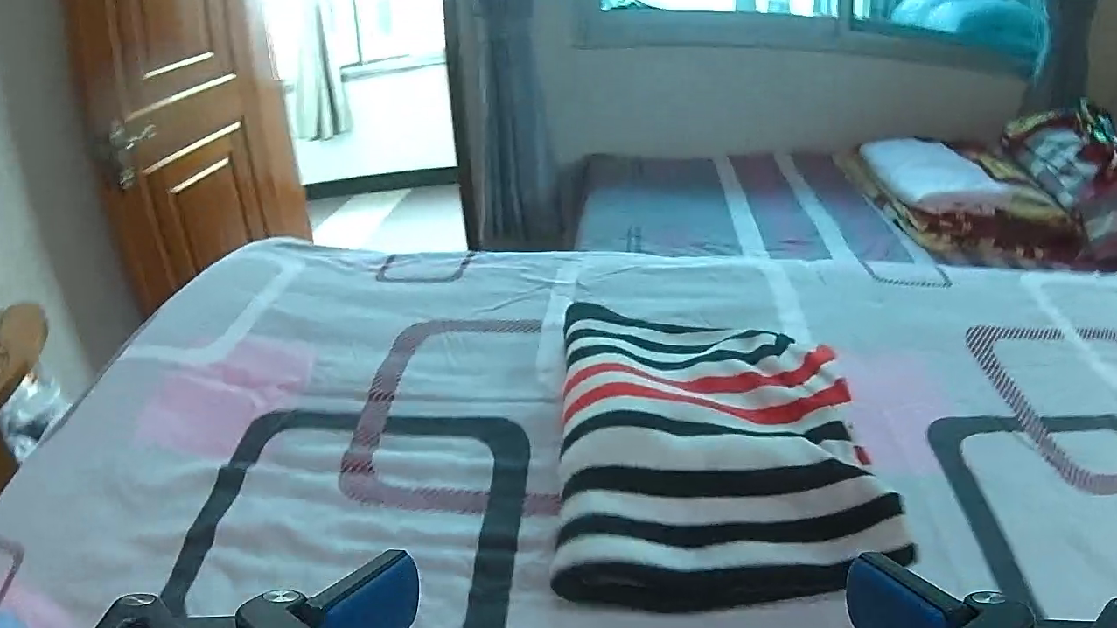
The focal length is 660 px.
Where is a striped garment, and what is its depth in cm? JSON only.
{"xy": [714, 468], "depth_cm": 41.4}
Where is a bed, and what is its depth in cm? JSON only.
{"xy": [197, 356], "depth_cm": 55.8}
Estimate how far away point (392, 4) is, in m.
3.06
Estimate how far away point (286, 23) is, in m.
2.93
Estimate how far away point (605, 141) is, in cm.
203.8
